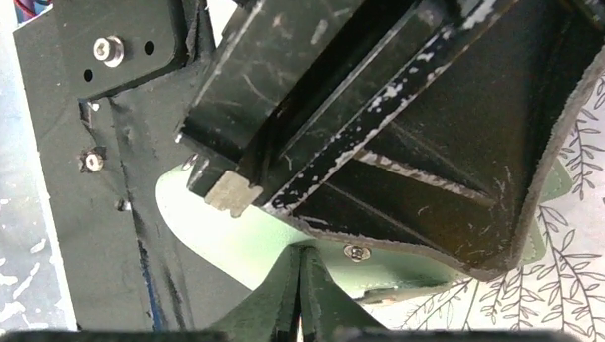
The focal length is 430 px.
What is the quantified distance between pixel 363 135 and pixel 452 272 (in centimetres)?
9.4

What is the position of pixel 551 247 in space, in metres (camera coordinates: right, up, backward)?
(0.082, -0.025, -0.139)

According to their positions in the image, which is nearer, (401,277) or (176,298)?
(401,277)

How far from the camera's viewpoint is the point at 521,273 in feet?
0.468

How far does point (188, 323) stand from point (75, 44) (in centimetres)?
14.6

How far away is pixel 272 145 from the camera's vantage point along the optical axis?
3.03 inches

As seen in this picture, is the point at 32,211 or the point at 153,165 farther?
the point at 32,211

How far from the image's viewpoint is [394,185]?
99 millimetres

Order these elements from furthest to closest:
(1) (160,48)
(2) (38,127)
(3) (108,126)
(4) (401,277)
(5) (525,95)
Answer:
1. (2) (38,127)
2. (3) (108,126)
3. (1) (160,48)
4. (4) (401,277)
5. (5) (525,95)

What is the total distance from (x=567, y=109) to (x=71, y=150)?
0.222 metres

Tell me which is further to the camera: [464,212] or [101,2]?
[101,2]

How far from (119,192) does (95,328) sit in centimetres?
7.8

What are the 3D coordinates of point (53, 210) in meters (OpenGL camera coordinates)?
(-0.136, -0.022, -0.233)

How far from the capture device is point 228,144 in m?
0.067

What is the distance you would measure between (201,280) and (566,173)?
15.3 centimetres

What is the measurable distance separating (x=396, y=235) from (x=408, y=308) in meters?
0.066

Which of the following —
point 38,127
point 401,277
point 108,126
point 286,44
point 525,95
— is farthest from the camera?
point 38,127

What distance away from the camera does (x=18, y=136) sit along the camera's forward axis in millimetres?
245

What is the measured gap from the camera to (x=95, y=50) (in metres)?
0.202

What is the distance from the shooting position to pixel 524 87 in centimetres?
8.3

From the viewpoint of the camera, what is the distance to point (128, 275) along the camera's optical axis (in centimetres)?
21.3

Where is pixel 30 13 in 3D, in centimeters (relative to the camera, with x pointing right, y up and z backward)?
(-14.5, 8.3, -23.3)

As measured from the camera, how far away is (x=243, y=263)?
0.149 meters
